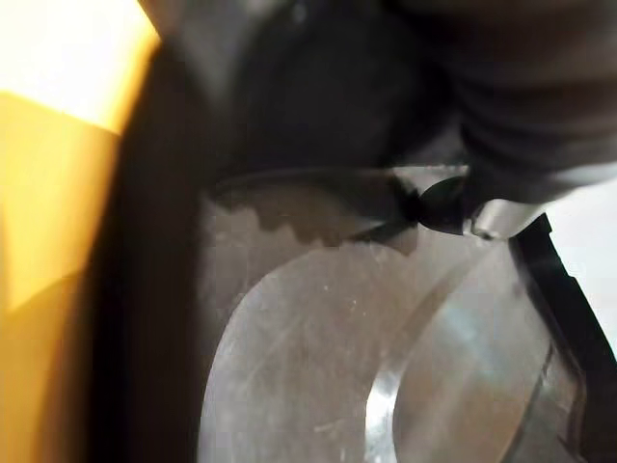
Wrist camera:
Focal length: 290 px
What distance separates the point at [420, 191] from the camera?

4.4 inches or so.

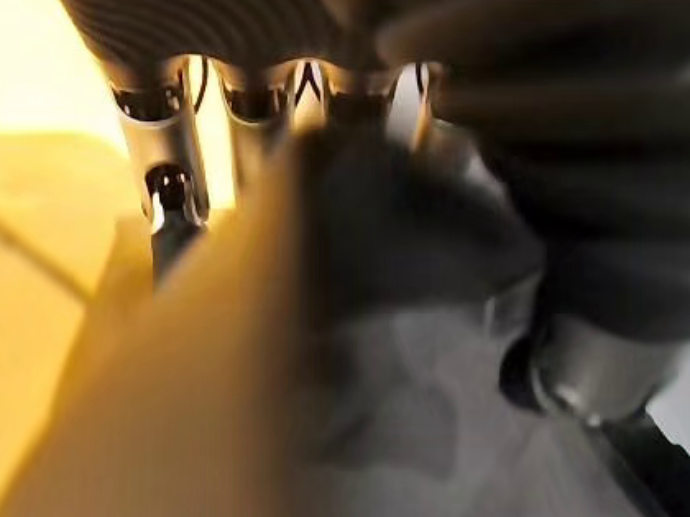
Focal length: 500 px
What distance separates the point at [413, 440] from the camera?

3.1 inches or so.

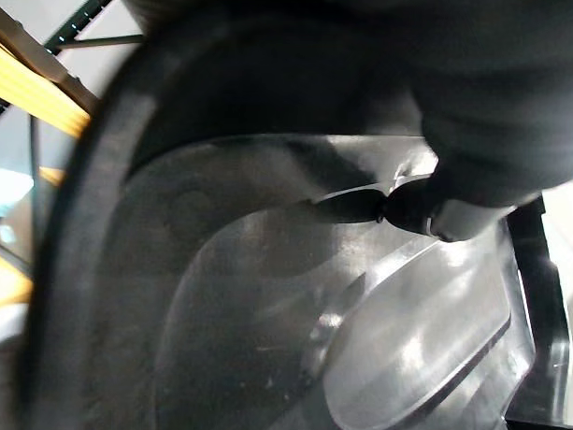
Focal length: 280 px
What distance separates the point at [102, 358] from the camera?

3.8 inches or so.

